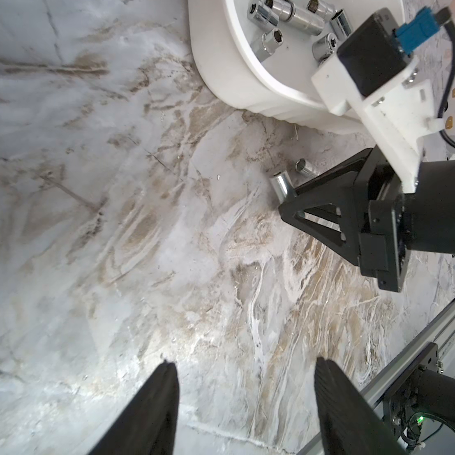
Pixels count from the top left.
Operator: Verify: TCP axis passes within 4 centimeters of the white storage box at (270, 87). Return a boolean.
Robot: False
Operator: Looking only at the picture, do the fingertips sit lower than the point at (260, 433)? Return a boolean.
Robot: False.
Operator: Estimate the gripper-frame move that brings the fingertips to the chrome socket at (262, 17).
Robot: 1.2 centimeters right, 12.5 centimeters up, 22.5 centimeters forward.
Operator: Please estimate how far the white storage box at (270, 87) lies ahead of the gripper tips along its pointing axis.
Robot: 12.5 centimeters.
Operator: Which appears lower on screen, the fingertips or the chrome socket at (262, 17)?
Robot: The fingertips.
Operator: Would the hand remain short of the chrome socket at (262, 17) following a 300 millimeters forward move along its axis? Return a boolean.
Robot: False
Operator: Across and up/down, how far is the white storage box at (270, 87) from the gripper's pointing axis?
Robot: 1.4 centimeters right, 7.8 centimeters up.
